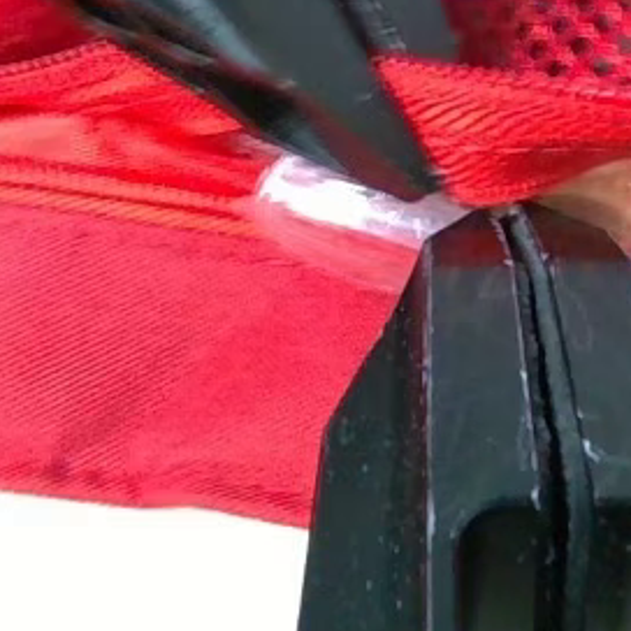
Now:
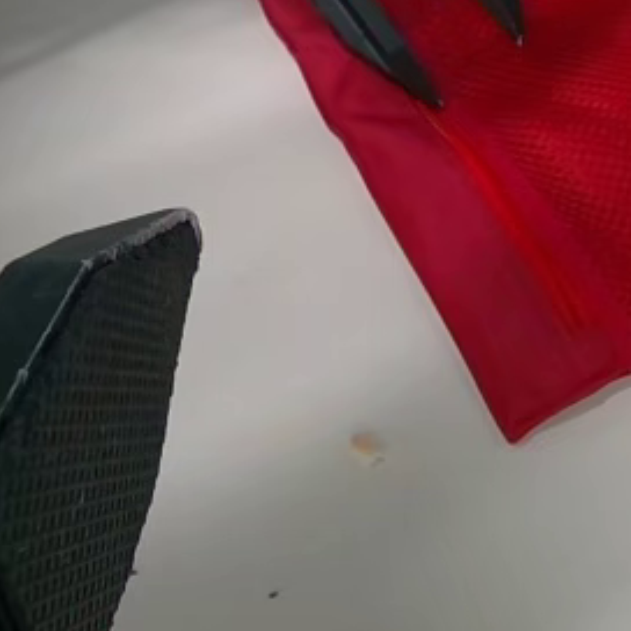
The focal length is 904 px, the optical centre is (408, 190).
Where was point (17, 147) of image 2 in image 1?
out of view
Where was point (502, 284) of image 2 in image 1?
out of view
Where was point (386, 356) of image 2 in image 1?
out of view
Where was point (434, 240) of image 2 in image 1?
out of view
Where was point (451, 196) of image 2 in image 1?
out of view
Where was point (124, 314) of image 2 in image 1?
on the gripper
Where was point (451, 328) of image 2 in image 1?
out of view
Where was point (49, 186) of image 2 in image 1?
out of view
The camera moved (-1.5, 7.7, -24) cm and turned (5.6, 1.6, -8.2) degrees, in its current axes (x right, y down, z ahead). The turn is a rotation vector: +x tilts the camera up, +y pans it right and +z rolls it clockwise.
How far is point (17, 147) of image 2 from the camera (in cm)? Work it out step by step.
Same point in image 1: out of view, so can't triangulate
Estimated depth ≈ 32.5 cm
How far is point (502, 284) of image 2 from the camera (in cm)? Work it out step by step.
Same point in image 1: out of view, so can't triangulate
Estimated depth ≈ 28.6 cm
